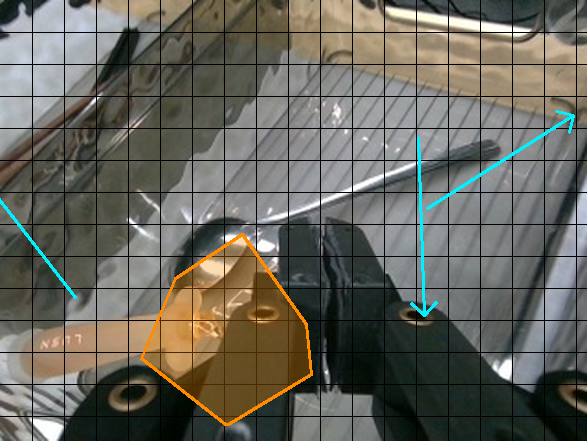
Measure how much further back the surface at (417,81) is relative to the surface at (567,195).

13.3 cm

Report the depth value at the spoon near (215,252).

19.7 cm

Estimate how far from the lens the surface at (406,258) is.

18.8 cm

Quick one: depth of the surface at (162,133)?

17.6 cm

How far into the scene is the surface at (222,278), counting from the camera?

19.9 cm

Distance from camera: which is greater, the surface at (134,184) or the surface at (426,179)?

The surface at (426,179)

